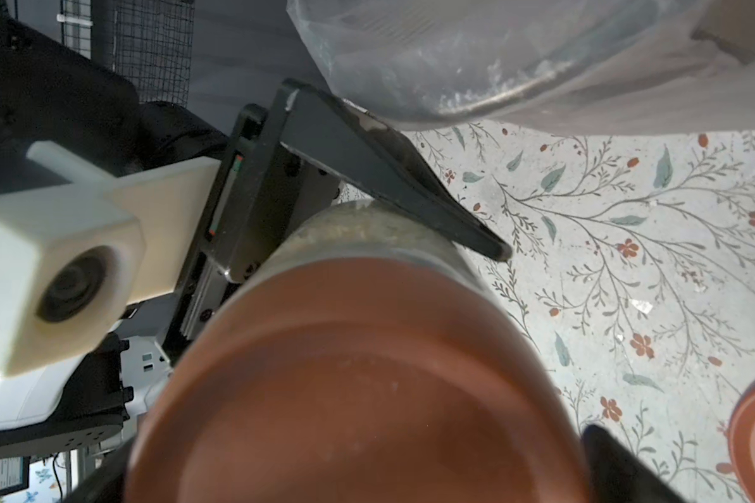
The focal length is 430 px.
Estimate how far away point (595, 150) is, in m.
0.378
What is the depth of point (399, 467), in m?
0.067
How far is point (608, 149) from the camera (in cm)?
36.8
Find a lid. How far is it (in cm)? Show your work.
Position in the image: (361, 452)
Edge pixels: (143, 425), (569, 425)
Apparent size = 569 - 143 = 426 px
Actual size ~ 6.7 cm
Distance = focal length * actual size / apparent size = 430 * 6.7 / 426 = 6.8 cm
